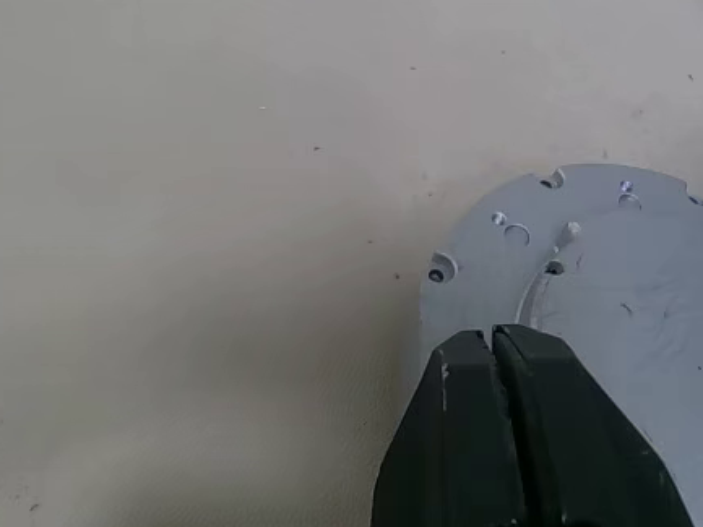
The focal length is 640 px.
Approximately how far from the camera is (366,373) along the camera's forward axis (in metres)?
0.136

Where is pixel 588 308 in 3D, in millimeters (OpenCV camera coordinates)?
(45, 9, 118)

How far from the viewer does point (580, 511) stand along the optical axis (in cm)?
5.7

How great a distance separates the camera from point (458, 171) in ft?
0.542

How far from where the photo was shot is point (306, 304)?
0.463 feet

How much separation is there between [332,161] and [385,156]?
14mm

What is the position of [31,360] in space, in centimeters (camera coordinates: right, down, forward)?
(-5.9, 1.8, 12.6)

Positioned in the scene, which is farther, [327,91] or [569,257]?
[327,91]

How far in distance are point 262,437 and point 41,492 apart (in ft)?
0.124

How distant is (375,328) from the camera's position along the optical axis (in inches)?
5.58

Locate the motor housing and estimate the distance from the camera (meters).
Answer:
(681, 370), 0.112 meters

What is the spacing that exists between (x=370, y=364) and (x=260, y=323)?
0.025 metres

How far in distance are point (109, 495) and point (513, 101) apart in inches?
5.47

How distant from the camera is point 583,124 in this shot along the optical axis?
182 millimetres

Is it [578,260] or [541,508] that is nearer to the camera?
[541,508]

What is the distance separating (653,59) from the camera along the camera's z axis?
0.204 meters

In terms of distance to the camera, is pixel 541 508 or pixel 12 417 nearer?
pixel 541 508

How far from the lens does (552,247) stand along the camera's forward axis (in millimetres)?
126
